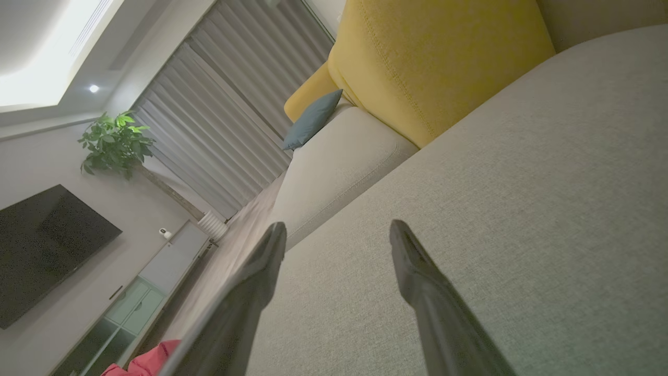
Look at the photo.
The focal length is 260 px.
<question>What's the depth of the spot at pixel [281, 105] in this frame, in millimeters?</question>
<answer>3567 millimeters</answer>
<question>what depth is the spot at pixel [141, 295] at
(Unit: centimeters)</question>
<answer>214.2 centimeters</answer>
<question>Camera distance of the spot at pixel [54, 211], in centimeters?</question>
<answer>220.3 centimeters</answer>
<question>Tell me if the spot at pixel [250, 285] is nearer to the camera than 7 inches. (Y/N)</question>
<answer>Y</answer>
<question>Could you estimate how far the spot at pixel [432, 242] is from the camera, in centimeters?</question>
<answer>25.6 centimeters</answer>
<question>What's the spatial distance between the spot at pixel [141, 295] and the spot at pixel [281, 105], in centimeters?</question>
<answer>275.6 centimeters</answer>
